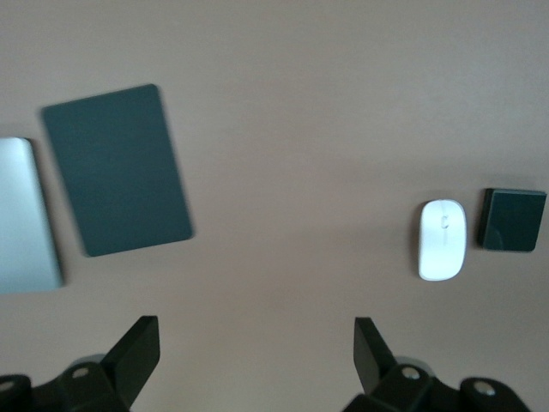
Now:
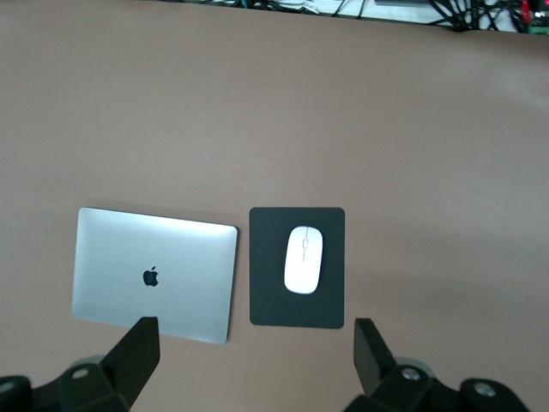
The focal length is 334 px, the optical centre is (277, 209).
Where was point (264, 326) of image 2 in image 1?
[104, 256]
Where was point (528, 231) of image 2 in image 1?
[392, 63]
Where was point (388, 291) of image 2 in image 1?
[238, 178]
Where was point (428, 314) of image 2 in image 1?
[293, 196]
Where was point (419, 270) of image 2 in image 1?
[270, 144]
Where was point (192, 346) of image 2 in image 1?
[27, 300]
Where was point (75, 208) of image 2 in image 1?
out of view
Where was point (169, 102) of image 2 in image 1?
out of view
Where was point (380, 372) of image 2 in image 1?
on the gripper
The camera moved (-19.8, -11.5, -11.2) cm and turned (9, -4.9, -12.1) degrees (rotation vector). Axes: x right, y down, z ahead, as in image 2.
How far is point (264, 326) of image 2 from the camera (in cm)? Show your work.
Match in image 1: (104, 256)
Lens distortion: small
With the camera's turn undone = (104, 256) rotated by (-9, 4.9, 12.1) degrees = (123, 273)
Shift in x = 123 - 264 = -141 px
Pixels from centre = 123 - 277 = -154 px
Depth = (focal length * move right - pixels from centre * move ahead) / shift = (334 * (-19.8) - (-154) * (-11.2)) / (-141) = (-6613.2 - 1724.8) / (-141) = -8338 / (-141) = 59.1 cm
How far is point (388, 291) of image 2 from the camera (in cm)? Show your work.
Match in image 1: (238, 178)
Lens distortion: small
With the camera's turn undone = (238, 178) rotated by (-9, 4.9, 12.1) degrees = (268, 226)
Shift in x = 268 - 388 = -120 px
Pixels from centre = 268 - 277 = -9 px
Depth = (focal length * move right - pixels from centre * move ahead) / shift = (334 * (-19.8) - (-9) * (-11.2)) / (-120) = (-6613.2 - 100.8) / (-120) = -6714 / (-120) = 56.0 cm
